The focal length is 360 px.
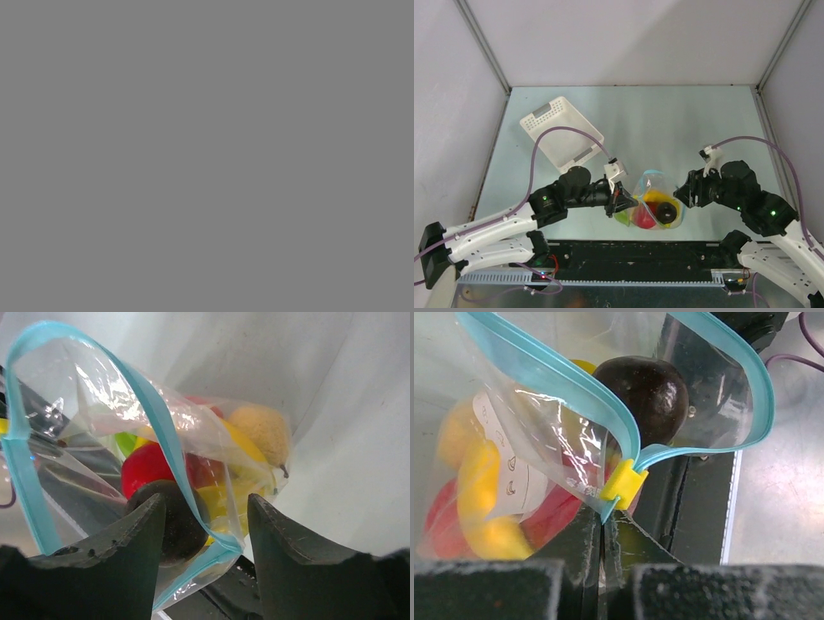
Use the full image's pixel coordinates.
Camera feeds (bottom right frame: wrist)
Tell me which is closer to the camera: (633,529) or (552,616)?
(552,616)

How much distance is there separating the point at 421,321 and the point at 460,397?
9.5cm

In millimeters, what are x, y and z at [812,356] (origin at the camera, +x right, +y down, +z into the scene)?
(301, -172, 563)

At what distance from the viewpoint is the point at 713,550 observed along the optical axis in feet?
1.266

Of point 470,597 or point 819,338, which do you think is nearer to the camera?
point 470,597

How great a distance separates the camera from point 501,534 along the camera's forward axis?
8.01 inches

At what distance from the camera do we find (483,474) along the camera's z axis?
8.18 inches

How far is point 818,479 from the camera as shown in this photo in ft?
1.568

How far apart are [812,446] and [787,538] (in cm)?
14.4

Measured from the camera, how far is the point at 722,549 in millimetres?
390

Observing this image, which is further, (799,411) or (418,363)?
(799,411)

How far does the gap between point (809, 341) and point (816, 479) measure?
0.240m

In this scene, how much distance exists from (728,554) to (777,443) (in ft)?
0.573

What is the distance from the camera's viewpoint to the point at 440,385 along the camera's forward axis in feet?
1.127

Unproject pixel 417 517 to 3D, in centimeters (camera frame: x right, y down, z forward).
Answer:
(-17.0, 4.4, 30.0)

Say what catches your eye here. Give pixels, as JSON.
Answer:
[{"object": "zip-top bag", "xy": [537, 432]}]

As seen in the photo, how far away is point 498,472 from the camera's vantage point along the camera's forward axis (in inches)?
8.13

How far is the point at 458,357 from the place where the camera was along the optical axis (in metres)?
0.360
